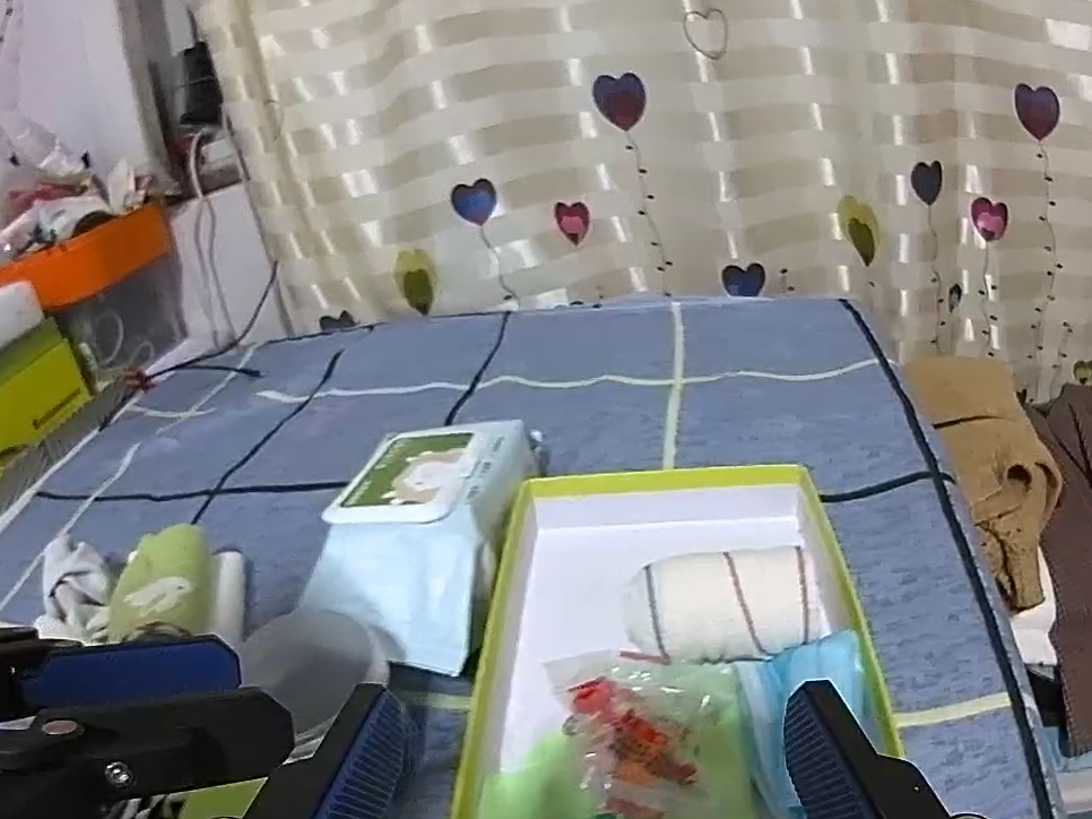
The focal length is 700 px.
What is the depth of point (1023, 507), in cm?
49.2
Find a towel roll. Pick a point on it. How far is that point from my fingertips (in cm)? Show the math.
Where the fingertips would meet: at (594, 703), depth ≈ 12.9 cm
Towel roll: at (721, 608), depth ≈ 27.0 cm
Forward = object depth - fingertip depth = 27.0 - 12.9 = 14.1 cm
Right of the fingertips ≈ 5.1 cm
Down from the fingertips ≈ 0.1 cm
Straight-line distance = √(forward² + right² + down²) = √(14.1² + 5.1² + 0.1²) = 15.0 cm
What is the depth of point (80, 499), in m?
0.509
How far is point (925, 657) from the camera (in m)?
0.280
